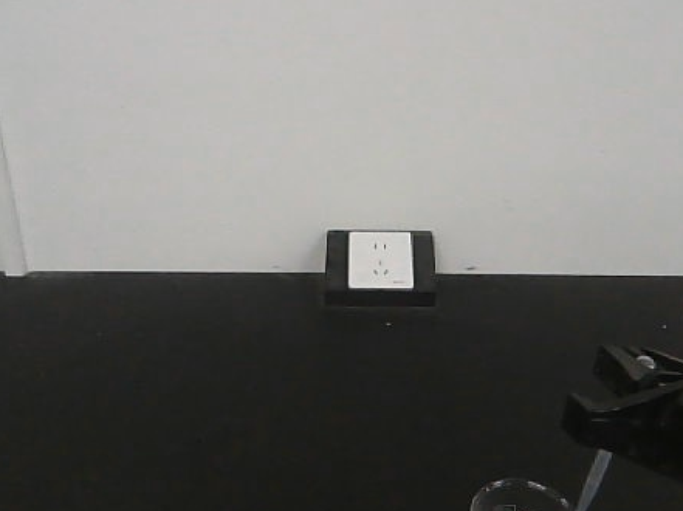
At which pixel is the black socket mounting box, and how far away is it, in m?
(425, 293), 0.992 m
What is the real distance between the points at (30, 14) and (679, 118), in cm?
83.4
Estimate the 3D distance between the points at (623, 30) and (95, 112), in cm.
67.7
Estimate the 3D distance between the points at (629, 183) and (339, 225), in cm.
39.6
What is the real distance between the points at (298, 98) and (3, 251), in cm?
47.9
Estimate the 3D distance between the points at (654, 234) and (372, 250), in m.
0.398
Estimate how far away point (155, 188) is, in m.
1.026
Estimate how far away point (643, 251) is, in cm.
107.4
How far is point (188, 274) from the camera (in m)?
1.076
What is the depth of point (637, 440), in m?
0.417
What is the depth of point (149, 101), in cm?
97.3
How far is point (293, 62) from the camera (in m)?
0.955
